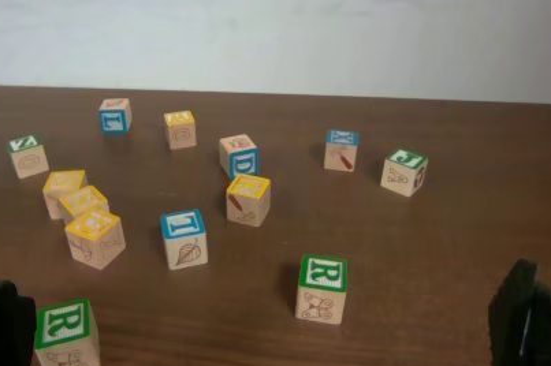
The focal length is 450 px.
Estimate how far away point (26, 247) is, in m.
0.36
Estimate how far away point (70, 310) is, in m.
0.27
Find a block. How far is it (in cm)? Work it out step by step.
Position in the image: (320, 279)
Edges: (318, 320), (326, 257)
Apparent size = √((326 − 318)² + (320 − 257)²) = 64 px
True size ≈ 4.1 cm
Distance from the camera = focal length × true size ÷ apparent size = 450 × 4.1 ÷ 64 = 28.8 cm
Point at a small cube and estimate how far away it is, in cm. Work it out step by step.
Position in the image: (405, 163)
Edges: (398, 191), (409, 152)
Apparent size = √((409 − 398)² + (191 − 152)²) = 41 px
True size ≈ 3.9 cm
Distance from the camera = focal length × true size ÷ apparent size = 450 × 3.9 ÷ 41 = 42.8 cm
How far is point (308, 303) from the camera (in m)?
0.29
